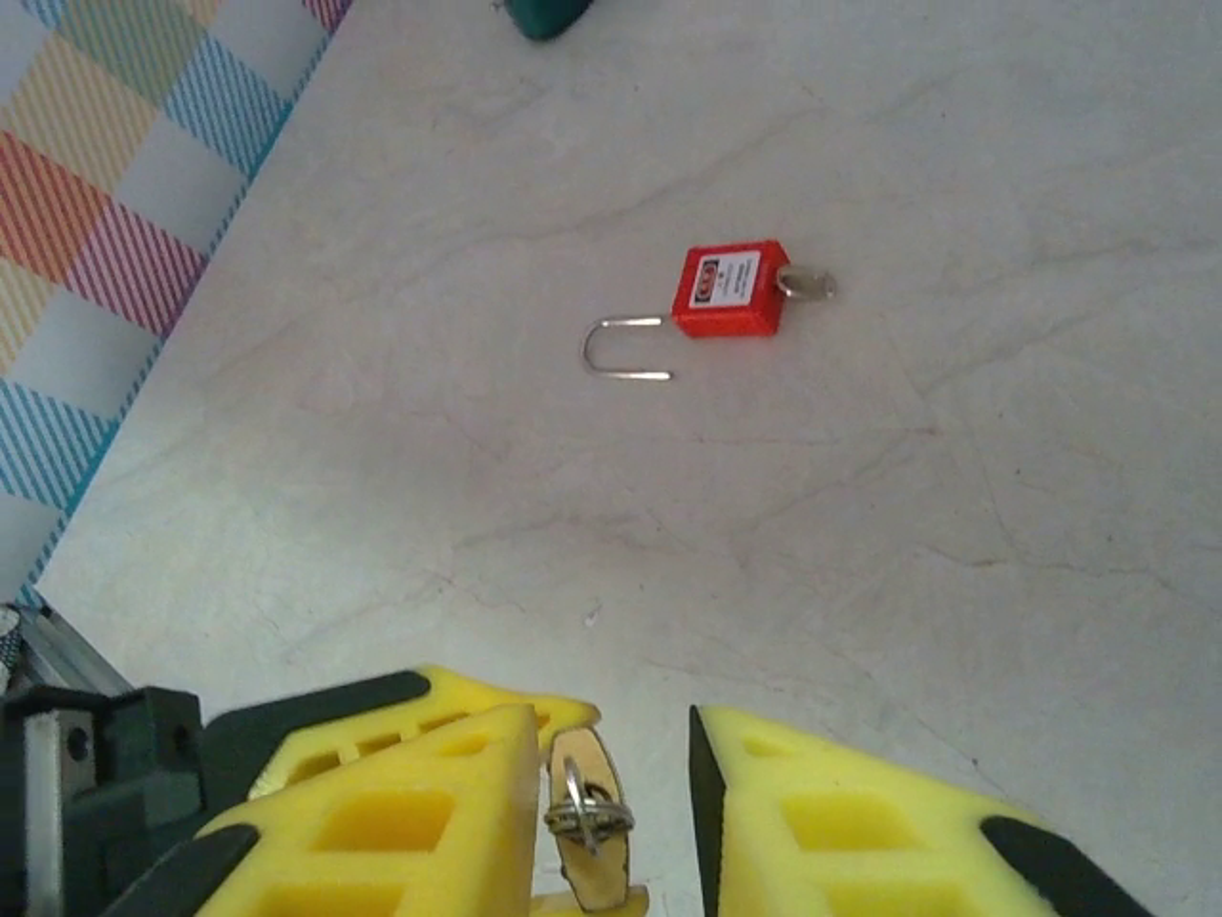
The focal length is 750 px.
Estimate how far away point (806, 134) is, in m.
0.37
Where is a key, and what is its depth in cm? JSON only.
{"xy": [596, 812], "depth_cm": 13.0}
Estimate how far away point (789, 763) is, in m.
0.07
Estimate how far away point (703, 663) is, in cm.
30.0
